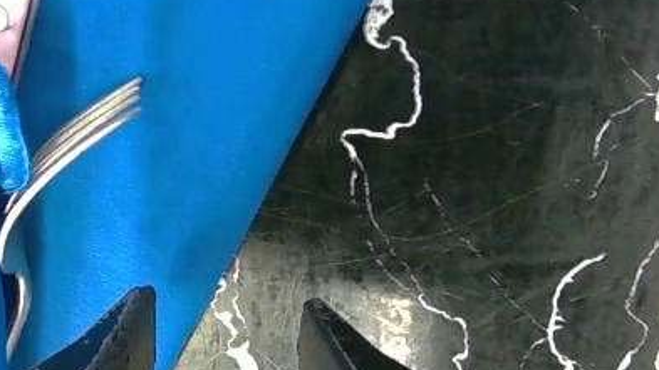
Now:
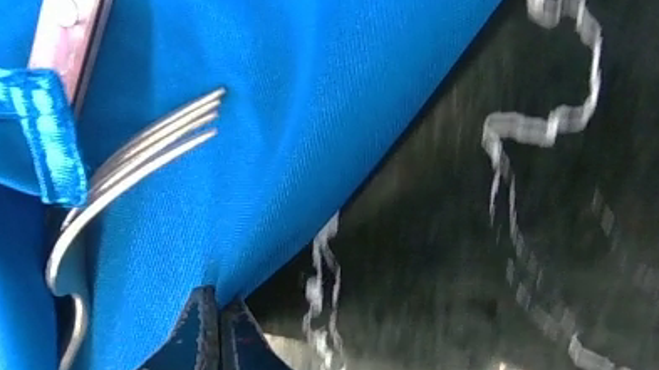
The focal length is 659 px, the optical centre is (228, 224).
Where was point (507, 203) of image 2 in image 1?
[363, 190]
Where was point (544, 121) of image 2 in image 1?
[384, 132]
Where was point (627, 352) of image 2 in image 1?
[459, 299]
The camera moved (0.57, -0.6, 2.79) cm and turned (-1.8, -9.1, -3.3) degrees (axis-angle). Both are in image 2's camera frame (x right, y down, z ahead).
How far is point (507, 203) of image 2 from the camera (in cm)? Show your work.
Same point in image 1: (363, 190)
Lens distortion: small
Without the rotation = (363, 190) rotated by (1.8, 9.1, 3.3) degrees = (480, 178)
Disparity in x = 480 - 507 = -27 px
Pixels from centre = 480 - 228 = 252 px
Depth = (focal length · move right - pixels from centre · move ahead) / disparity = (659 · 0.57 - 252 · 2.79) / (-27) = (375.63 - 703.08) / (-27) = -327.45 / (-27) = 12.1 cm
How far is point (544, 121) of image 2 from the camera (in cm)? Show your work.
Same point in image 1: (384, 132)
Lens distortion: small
Without the rotation = (384, 132) rotated by (1.8, 9.1, 3.3) degrees = (507, 118)
Disparity in x = 507 - 544 = -37 px
Pixels from centre = 507 - 228 = 279 px
Depth = (focal length · move right - pixels from centre · move ahead) / disparity = (659 · 0.57 - 279 · 2.79) / (-37) = (375.63 - 778.41) / (-37) = -402.78 / (-37) = 10.9 cm
